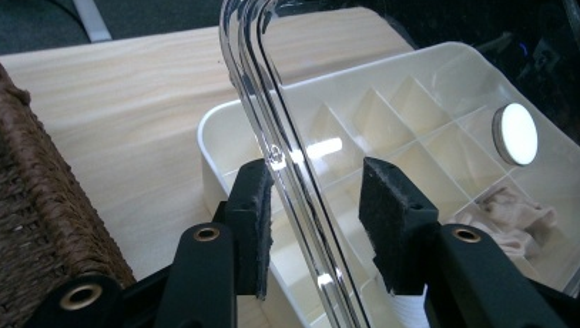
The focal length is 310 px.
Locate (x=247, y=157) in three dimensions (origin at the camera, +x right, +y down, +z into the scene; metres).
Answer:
(-0.033, -0.005, 0.239)

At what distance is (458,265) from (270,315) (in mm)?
158

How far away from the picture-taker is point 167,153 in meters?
0.248

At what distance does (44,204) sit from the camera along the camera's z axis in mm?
93

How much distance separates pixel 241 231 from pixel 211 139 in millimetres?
128

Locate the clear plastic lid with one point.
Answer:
[272,127]

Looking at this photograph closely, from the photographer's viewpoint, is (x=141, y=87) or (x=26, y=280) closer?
(x=26, y=280)

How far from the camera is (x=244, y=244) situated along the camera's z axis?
75 millimetres

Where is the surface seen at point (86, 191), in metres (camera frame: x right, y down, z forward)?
(-0.141, 0.019, 0.212)

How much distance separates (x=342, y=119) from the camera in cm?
28.0

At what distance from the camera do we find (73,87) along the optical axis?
0.256m

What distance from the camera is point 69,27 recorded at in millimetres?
1155

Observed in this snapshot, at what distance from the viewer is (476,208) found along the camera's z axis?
0.776 ft

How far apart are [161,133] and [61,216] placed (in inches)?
6.83

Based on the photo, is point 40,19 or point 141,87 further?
point 40,19

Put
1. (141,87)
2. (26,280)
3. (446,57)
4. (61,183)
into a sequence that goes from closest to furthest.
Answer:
(61,183), (26,280), (141,87), (446,57)

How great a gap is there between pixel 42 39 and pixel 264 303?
4.471 ft

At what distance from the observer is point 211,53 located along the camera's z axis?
31.9 cm
